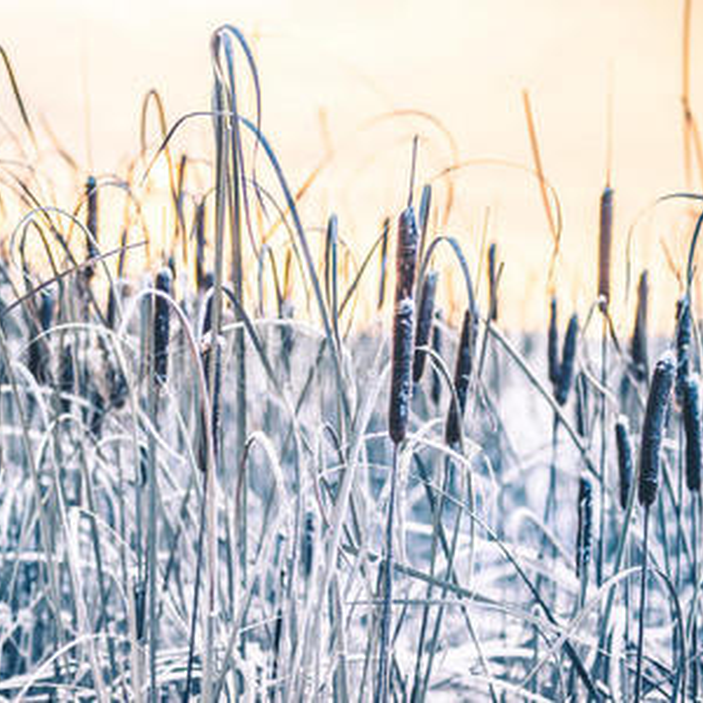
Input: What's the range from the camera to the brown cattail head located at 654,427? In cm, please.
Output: 145.9 cm.
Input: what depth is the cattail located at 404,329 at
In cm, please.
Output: 132.9 cm.
